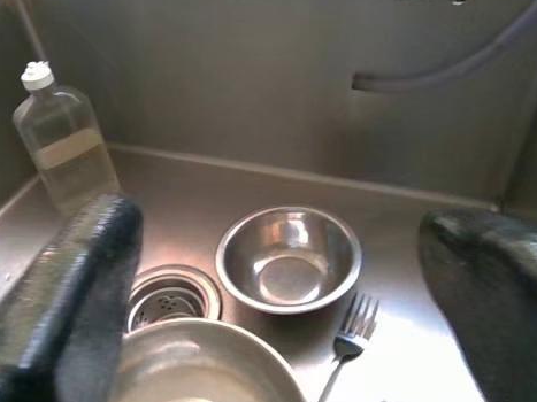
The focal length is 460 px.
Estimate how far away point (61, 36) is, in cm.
53.6
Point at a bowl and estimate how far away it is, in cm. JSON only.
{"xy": [288, 259], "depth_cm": 43.7}
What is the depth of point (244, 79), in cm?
47.2
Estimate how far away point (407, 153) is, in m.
0.448
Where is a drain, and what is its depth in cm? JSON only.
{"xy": [167, 293], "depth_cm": 44.6}
